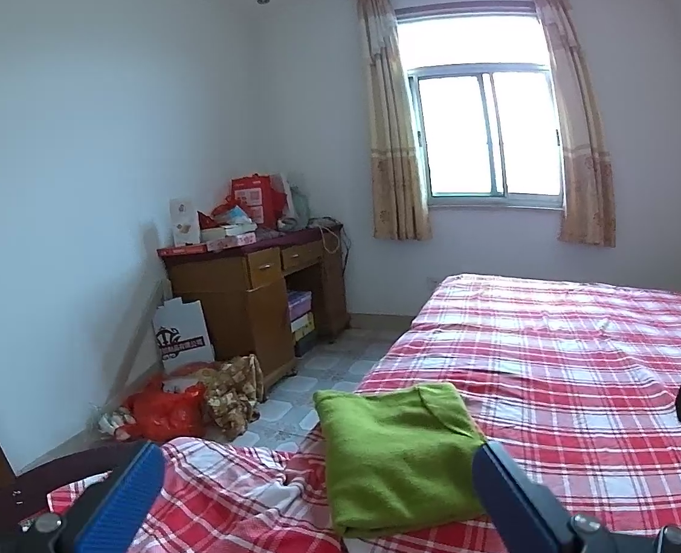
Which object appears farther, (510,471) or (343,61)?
(343,61)

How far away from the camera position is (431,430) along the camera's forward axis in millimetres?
469

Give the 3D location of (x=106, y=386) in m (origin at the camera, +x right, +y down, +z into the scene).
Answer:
(-1.140, 0.499, 1.478)

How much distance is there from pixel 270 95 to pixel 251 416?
7.815ft

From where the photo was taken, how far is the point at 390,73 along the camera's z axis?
2238mm

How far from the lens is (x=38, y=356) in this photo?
1.160m

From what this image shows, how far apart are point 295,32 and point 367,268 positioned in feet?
6.610

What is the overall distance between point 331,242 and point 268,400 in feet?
3.793

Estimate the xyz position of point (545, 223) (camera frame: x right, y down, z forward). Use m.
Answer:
(1.329, -0.390, 2.140)

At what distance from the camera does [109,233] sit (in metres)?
1.543

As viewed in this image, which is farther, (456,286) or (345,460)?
(456,286)

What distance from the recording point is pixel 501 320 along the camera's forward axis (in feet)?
3.190

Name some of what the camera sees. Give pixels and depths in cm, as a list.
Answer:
- green garment (399,462): 40.6 cm
- wooden desk (260,296): 177.2 cm

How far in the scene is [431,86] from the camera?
2.320m

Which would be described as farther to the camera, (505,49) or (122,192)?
(505,49)

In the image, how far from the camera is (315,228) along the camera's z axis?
2316mm

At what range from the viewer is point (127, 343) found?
63.93 inches

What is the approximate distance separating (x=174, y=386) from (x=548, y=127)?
2731 millimetres
